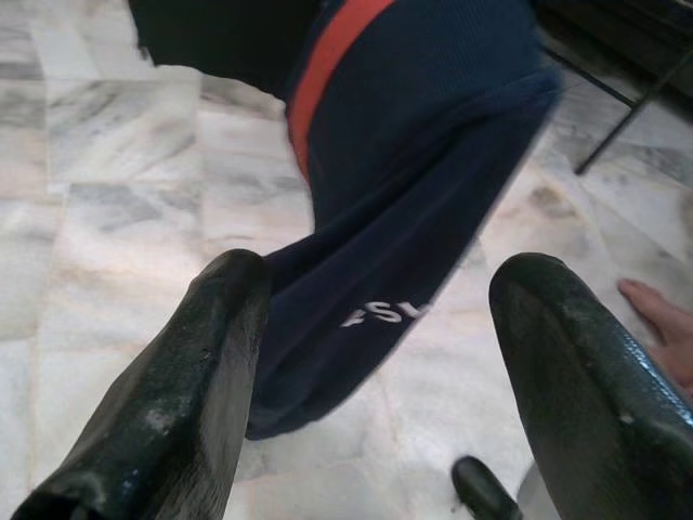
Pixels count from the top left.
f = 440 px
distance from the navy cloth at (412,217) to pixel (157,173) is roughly 35.8 inches
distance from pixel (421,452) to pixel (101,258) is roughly 27.0 inches
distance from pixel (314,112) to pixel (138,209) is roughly 31.1 inches
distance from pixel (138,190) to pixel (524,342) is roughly 37.8 inches
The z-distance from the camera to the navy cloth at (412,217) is 5.9 inches.
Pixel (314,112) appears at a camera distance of 8.4 inches.
